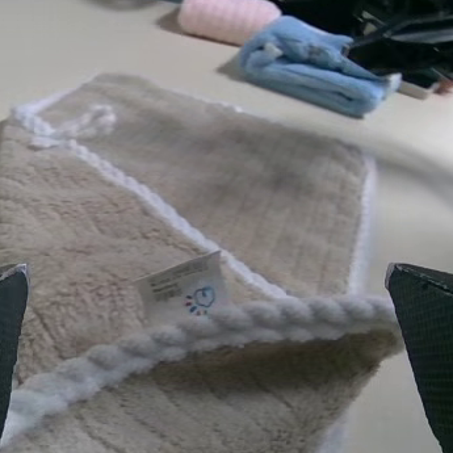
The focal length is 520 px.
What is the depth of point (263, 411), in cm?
14.4
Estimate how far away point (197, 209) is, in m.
0.266
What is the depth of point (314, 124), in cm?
43.2
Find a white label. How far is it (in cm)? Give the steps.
Pixel: (183, 292)
Opposite edges: (141, 300), (223, 279)
Size in pixels = sqrt((223 - 141)^2 + (300 - 279)^2) = 85 px
Real size: about 2.6 cm
Depth = focal length * real size / size in pixels = 520 * 2.6 / 85 = 15.9 cm
